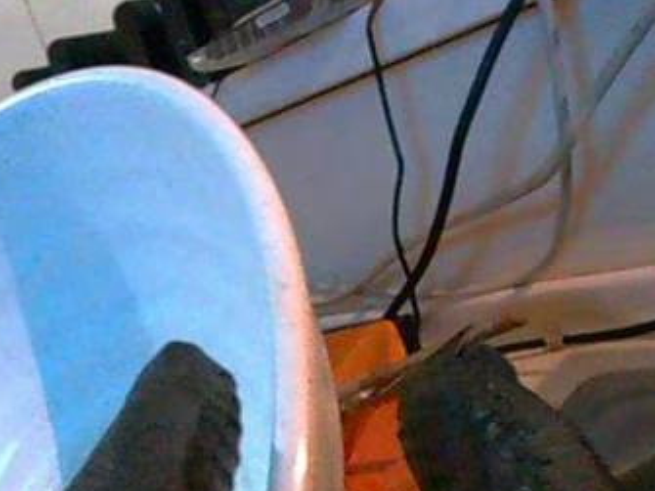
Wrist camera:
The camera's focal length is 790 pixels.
What is the depth value of pixel (331, 98)? Spell it out. -> fifty-two centimetres
Find the distance between pixel (612, 249) and the camera. Spell it out. -> forty-five centimetres
need distance pixel (560, 468) to pixel (331, 98)
Spell it out. -> forty-seven centimetres
Distance of pixel (155, 157) from the lens? Spell it out. -> fourteen centimetres
Is it the case that pixel (560, 468) is closer to the camera than pixel (210, 378)? Answer yes or no. -> yes
